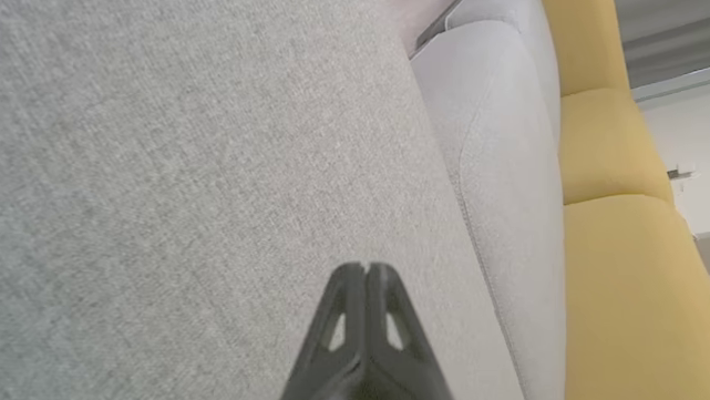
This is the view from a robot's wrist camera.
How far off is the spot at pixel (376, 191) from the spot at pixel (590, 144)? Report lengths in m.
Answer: 1.947 m
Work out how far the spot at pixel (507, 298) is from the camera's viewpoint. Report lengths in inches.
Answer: 27.0 in
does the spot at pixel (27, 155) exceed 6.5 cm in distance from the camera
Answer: yes
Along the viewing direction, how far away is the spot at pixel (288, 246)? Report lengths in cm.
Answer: 20.8 cm
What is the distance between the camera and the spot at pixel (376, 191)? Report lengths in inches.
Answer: 11.6 in
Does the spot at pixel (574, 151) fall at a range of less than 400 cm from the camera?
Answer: yes
